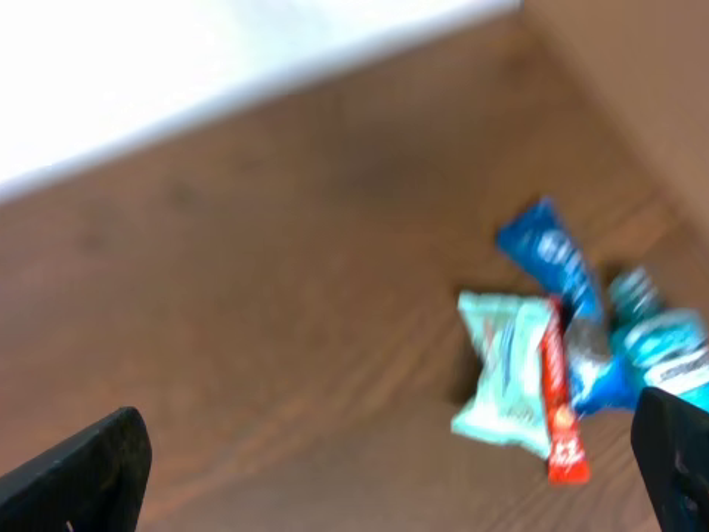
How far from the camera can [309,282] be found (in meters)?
0.470

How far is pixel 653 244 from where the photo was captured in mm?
476

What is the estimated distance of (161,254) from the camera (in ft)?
1.582

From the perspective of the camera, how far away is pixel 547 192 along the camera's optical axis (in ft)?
1.648

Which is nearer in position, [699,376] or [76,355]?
[699,376]

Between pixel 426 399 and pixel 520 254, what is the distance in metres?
0.170

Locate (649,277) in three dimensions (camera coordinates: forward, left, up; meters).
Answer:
(0.463, -0.295, -0.011)

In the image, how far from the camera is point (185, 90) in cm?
48.1

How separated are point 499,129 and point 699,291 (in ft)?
0.869

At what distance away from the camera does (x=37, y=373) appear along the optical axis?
0.442m

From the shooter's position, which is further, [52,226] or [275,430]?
[52,226]

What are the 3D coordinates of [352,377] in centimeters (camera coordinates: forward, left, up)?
(43.7, 0.1, -10.1)

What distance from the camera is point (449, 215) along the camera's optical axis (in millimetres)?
496

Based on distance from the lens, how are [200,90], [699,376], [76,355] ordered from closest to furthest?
[699,376] → [76,355] → [200,90]

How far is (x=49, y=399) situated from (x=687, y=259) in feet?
2.041

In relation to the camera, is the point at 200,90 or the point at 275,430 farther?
the point at 200,90

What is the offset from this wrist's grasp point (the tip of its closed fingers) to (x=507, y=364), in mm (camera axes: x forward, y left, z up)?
(318, -129, -51)

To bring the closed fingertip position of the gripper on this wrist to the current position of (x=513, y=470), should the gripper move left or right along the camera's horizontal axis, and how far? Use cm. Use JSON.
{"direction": "right", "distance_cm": 13.2}

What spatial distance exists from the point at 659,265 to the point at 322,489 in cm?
39.0

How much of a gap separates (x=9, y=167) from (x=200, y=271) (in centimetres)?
20.1

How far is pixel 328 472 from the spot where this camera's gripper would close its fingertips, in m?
0.345

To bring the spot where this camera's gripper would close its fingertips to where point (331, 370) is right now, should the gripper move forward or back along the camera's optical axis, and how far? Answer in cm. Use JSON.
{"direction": "forward", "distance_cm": 34.5}

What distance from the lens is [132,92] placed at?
454 millimetres

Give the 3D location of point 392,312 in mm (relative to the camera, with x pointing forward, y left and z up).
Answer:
(459, -37, -45)

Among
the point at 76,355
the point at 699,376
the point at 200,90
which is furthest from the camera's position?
the point at 200,90

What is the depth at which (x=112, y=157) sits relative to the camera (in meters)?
0.515

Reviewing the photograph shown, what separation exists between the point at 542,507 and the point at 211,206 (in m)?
0.417
